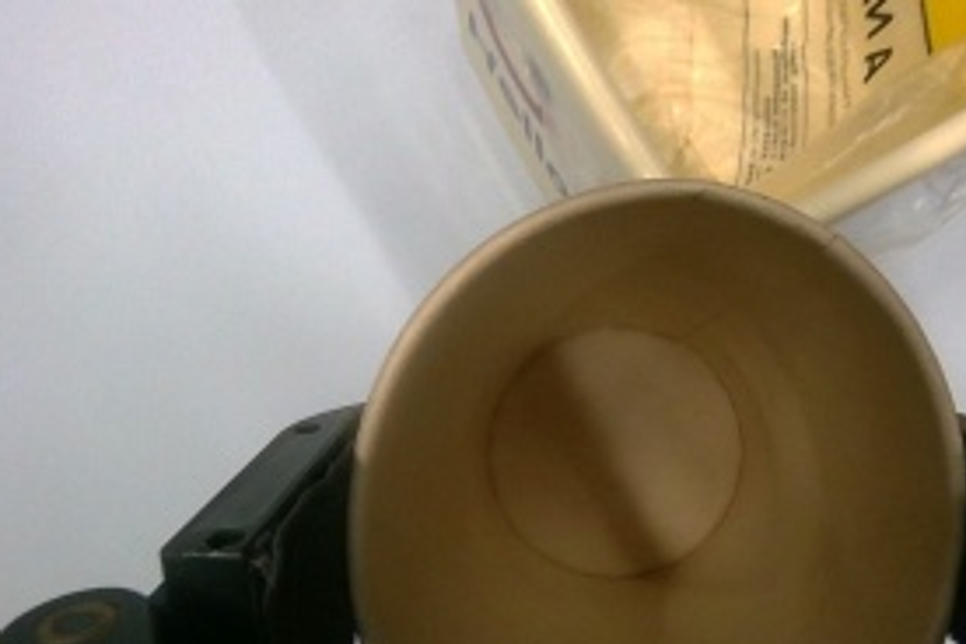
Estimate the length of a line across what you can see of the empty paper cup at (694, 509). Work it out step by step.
True size ≈ 6.6 cm
Edges: (355, 509), (957, 509)
Size in the image = 957 - 355 = 602 px
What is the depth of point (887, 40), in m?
0.281
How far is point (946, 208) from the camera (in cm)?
22.1
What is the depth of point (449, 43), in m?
0.304
